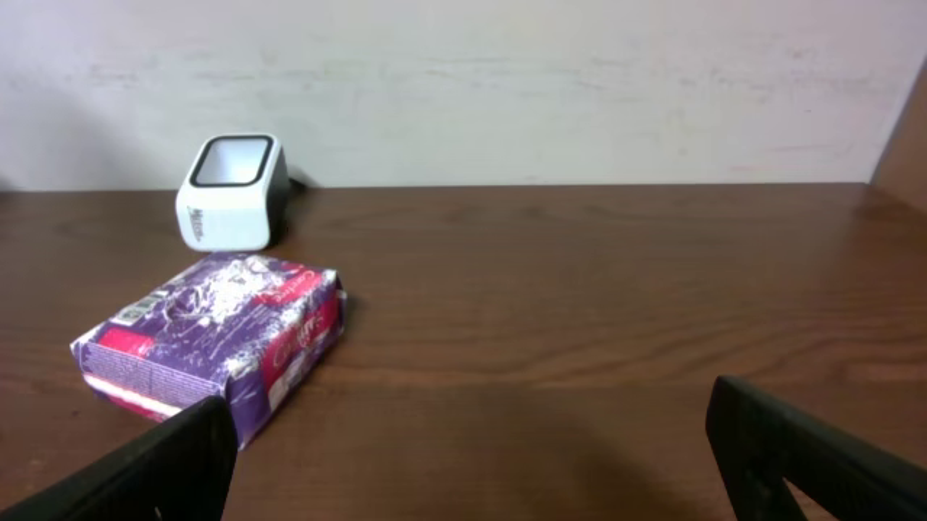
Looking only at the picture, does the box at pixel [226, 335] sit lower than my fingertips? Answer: No.
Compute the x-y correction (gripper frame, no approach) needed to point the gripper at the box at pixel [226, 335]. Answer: Left: 0.139 m, down: 0.086 m.
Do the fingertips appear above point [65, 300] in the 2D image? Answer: No.
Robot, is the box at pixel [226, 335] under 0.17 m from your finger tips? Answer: No.
